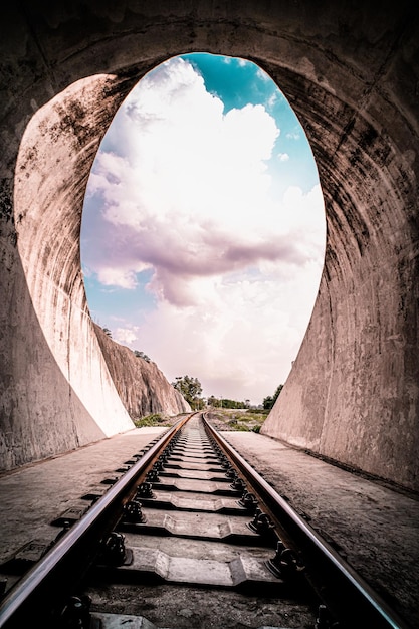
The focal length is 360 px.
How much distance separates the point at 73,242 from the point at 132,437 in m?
5.21

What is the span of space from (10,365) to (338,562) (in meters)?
4.52

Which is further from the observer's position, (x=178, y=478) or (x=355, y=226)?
(x=355, y=226)

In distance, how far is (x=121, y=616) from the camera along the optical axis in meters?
1.42

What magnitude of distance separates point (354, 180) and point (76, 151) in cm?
423

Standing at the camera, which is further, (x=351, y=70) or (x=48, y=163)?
(x=48, y=163)

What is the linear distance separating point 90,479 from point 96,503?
1.59 m

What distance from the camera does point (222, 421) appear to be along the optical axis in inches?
930

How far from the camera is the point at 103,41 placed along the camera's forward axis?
410cm

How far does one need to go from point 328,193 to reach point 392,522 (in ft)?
16.9

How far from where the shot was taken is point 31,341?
5477 mm

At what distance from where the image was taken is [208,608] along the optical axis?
1574 mm

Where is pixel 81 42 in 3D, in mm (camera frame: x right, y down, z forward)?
(-1425, -3035, 3996)

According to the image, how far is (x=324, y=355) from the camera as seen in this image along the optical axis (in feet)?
25.0

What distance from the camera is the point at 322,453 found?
6848 mm

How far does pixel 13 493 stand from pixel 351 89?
5.76 meters

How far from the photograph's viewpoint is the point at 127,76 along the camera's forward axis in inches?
190

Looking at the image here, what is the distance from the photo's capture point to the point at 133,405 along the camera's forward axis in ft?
130

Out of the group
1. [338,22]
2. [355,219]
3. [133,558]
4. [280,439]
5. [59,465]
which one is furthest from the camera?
[280,439]

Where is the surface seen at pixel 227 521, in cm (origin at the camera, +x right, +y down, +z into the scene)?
(13, 153, 264)

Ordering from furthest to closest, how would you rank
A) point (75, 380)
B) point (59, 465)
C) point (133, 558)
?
point (75, 380), point (59, 465), point (133, 558)

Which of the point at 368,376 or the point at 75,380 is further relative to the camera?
the point at 75,380

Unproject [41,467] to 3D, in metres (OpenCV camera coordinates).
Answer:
(-2.18, 1.99, 4.64)
